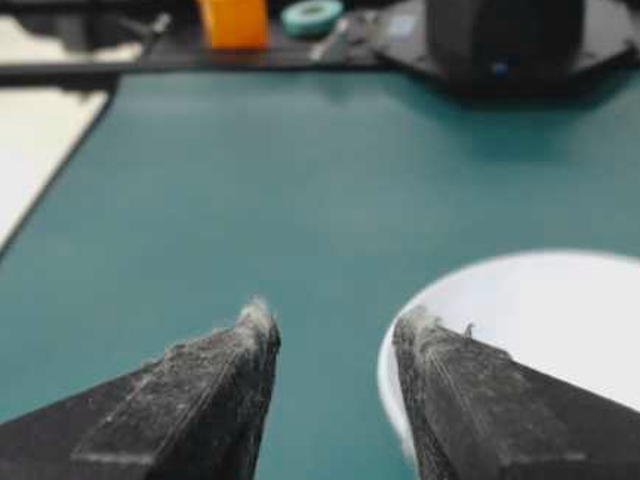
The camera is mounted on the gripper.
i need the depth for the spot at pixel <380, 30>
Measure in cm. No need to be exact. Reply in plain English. Roughly 84 centimeters from the viewpoint.
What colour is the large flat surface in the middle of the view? Dark teal green
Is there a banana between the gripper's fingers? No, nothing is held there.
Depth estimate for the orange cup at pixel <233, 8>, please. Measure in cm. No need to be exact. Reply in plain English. Approximately 83 centimeters.
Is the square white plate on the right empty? The white item is round, not square.
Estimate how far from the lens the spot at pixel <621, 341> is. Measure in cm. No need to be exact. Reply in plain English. Around 44 centimeters.
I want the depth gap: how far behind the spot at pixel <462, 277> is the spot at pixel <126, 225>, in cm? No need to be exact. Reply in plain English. 19 centimeters.
